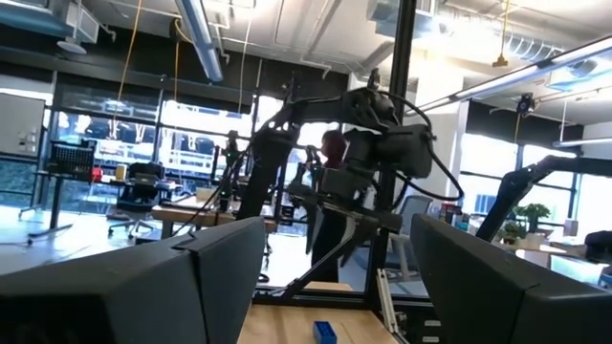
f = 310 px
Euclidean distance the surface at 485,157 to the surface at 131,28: 5.87 metres
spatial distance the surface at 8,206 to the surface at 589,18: 6.90 metres
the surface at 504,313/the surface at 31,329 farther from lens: the surface at 504,313
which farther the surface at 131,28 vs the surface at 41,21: the surface at 131,28
